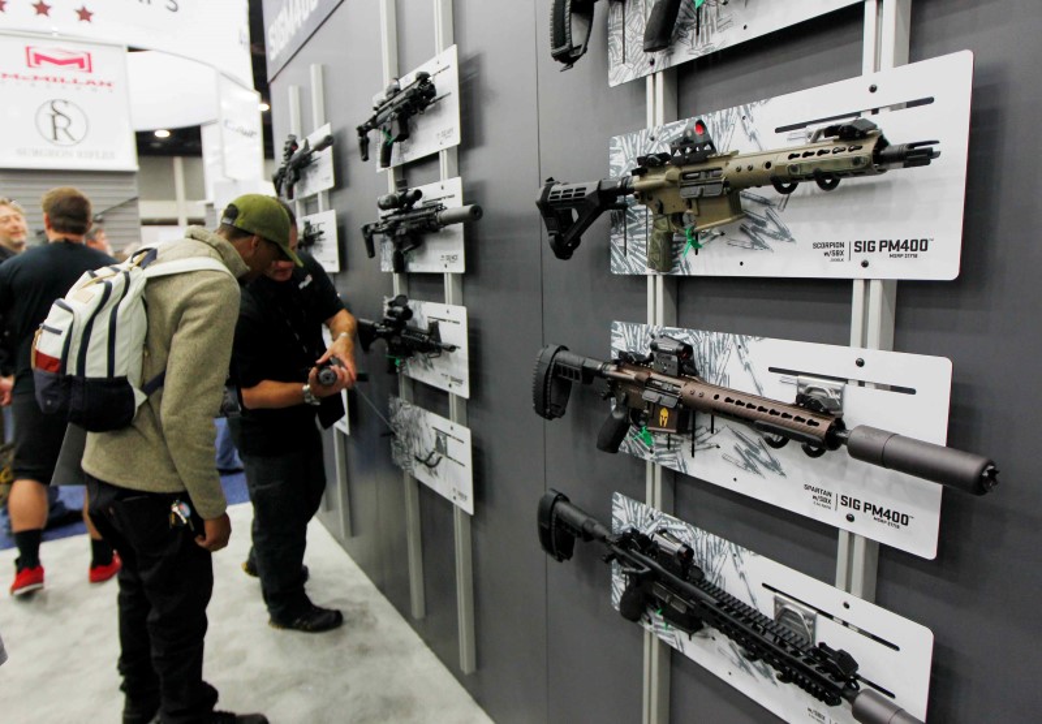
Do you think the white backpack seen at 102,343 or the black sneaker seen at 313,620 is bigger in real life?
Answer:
white backpack
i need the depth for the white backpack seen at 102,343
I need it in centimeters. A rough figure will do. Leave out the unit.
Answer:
159
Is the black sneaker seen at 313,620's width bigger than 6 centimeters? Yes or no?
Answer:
Yes
